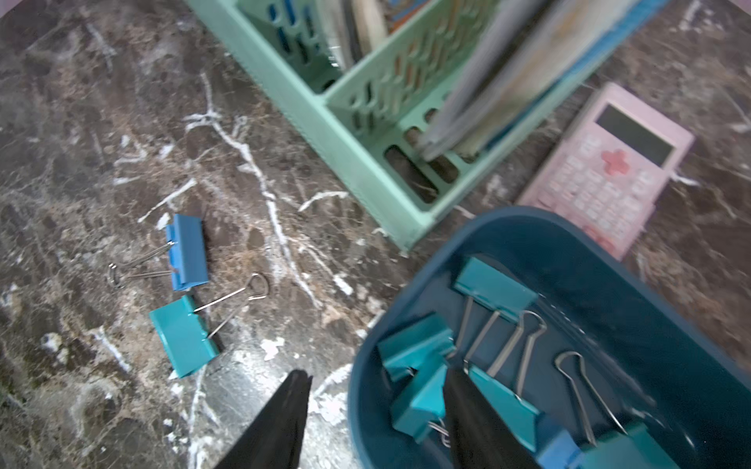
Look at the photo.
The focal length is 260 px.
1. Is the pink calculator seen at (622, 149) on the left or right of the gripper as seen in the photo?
Right
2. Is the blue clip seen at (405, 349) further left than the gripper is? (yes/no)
No
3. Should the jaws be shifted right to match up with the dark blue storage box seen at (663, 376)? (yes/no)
Yes
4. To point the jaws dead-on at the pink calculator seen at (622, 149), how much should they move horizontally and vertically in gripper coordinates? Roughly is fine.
Right 19 centimeters, up 5 centimeters
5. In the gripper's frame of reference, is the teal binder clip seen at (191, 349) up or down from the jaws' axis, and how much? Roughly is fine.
Down 7 centimeters
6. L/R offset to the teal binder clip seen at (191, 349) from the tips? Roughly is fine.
Left 13 centimeters
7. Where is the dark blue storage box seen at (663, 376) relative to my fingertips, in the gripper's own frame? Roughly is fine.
Right 19 centimeters, down 6 centimeters, forward 5 centimeters
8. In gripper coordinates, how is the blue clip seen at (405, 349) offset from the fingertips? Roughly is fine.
Right 2 centimeters, down 6 centimeters, forward 7 centimeters
